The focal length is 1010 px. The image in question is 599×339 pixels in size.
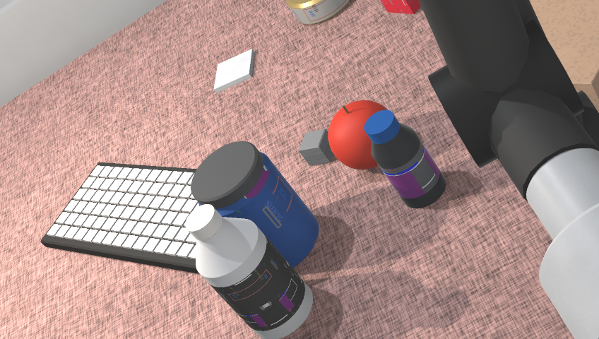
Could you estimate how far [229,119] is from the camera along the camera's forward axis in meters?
1.24

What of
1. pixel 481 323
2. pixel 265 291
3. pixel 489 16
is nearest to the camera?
pixel 489 16

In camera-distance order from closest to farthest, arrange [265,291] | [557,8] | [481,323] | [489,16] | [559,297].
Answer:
1. [559,297]
2. [489,16]
3. [481,323]
4. [265,291]
5. [557,8]

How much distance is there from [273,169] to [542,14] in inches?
11.82

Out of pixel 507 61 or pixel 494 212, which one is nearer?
pixel 507 61

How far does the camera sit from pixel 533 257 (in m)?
0.84

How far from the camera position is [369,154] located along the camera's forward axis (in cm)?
99.1

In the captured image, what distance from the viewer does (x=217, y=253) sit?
874 millimetres

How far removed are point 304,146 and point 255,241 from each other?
211 millimetres

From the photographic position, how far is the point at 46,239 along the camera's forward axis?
4.071ft

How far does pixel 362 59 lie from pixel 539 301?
17.65 inches

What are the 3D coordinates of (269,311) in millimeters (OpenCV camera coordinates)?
(-27, 128, 909)

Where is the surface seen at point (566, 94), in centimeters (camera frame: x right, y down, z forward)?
(15.1, -4.2, 57.1)

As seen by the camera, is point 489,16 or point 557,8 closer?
point 489,16

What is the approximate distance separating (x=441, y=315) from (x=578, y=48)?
276mm

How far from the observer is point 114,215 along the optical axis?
119.1 cm

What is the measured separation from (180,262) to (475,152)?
54.3 cm

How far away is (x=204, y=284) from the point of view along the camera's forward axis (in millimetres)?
1044

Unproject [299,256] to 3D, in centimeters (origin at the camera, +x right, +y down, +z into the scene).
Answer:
(0.0, 8.4, 97.8)

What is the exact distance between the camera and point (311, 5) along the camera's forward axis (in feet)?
4.12

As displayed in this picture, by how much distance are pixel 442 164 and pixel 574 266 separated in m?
0.49

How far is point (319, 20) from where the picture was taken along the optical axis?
1271 mm
